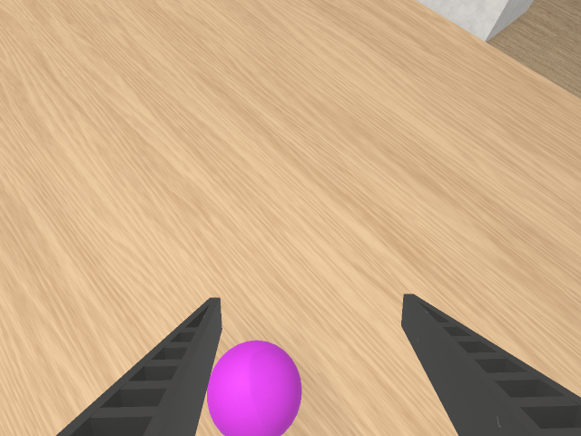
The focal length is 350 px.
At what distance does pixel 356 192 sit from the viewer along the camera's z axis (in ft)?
0.707

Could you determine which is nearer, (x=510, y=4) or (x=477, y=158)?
(x=477, y=158)

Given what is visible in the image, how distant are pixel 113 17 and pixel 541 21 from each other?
2.246m

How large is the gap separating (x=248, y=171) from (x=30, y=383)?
0.511ft

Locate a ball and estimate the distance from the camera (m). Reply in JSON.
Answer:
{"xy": [254, 391], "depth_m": 0.130}

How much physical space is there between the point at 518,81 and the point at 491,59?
0.028 meters

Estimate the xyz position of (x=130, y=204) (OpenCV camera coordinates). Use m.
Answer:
(-0.096, -0.008, 0.209)

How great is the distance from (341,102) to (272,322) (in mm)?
160

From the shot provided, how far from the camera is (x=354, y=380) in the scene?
168 millimetres

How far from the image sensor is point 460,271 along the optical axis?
194 millimetres

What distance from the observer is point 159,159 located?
0.734 ft

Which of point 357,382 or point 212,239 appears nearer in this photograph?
point 357,382

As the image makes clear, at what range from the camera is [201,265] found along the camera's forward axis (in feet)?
0.631

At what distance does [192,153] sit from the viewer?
22.6 cm

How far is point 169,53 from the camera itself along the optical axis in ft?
0.879

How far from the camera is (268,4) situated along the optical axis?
11.72 inches

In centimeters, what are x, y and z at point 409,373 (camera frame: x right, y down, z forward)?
(5.8, 7.6, 17.0)

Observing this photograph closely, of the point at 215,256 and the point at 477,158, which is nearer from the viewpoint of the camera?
the point at 215,256
